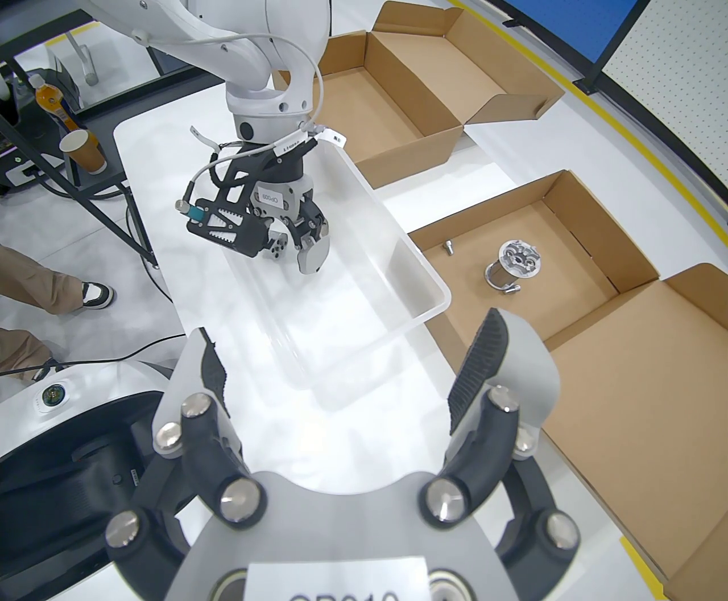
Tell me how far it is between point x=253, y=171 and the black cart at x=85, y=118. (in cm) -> 93.6cm
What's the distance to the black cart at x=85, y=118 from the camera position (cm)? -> 71.8cm
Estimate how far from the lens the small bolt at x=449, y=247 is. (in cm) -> 42.1cm
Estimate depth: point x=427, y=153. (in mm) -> 444mm
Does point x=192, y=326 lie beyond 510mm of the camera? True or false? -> false
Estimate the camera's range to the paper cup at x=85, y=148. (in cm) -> 61.7cm
